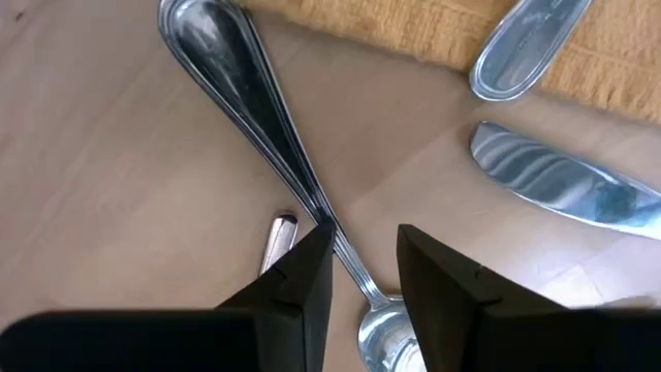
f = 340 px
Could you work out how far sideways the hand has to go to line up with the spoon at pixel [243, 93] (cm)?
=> 3.3 cm left
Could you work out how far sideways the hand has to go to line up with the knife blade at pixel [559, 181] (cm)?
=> 6.8 cm right
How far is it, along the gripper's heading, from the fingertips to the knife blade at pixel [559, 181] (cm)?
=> 1.1 cm
